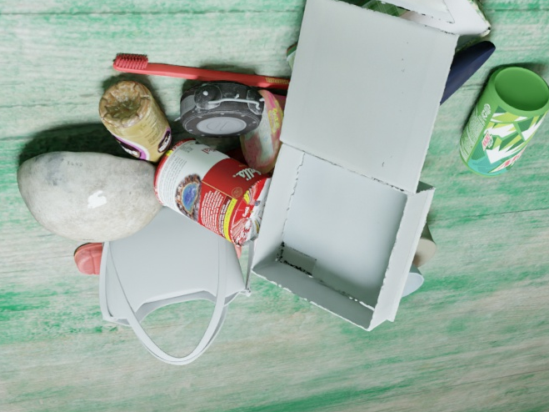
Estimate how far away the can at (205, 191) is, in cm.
87.8
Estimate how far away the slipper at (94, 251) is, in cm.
113.6
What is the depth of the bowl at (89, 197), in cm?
90.4
